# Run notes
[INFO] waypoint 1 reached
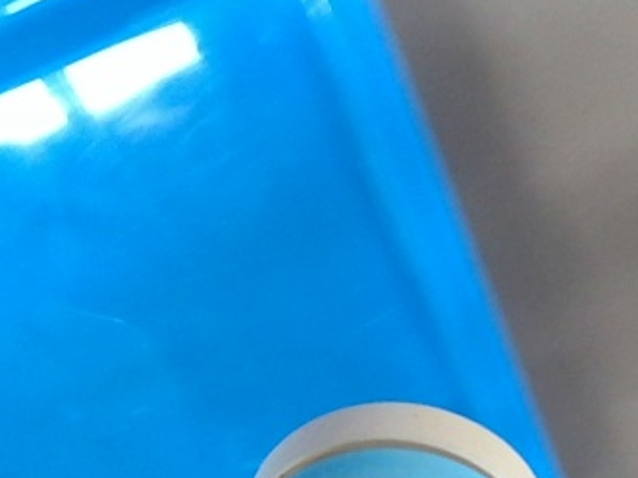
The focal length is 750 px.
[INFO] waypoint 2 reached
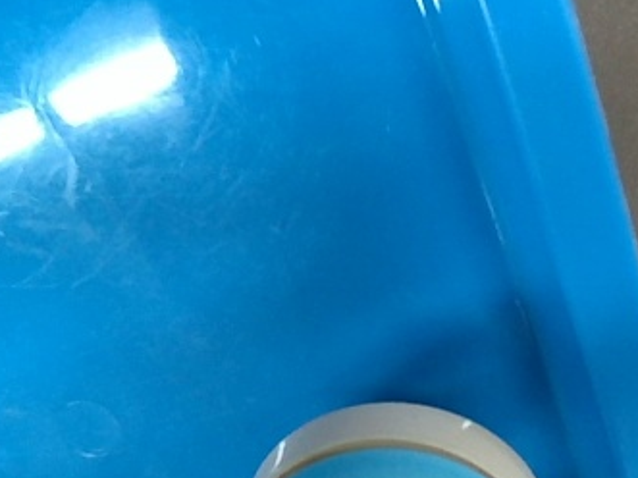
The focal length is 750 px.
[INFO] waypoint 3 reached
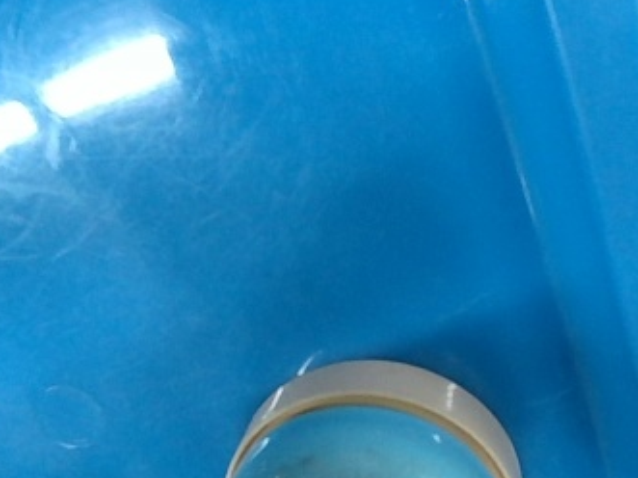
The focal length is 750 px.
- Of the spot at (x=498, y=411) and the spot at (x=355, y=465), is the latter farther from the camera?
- nope
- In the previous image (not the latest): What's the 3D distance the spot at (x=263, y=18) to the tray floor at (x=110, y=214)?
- 56mm
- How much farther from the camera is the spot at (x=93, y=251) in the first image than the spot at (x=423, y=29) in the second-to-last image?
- 111mm
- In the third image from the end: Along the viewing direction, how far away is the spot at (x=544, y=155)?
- 211mm
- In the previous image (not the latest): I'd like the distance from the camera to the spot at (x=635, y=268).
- 123mm
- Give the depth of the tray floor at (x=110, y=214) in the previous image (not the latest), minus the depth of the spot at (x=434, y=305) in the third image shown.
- 24mm
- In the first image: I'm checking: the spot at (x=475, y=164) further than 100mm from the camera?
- yep
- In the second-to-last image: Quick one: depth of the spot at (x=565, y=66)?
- 116mm
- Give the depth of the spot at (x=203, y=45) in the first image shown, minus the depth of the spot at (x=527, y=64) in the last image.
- 95mm
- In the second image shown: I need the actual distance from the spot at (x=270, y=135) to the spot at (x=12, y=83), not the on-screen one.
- 56mm
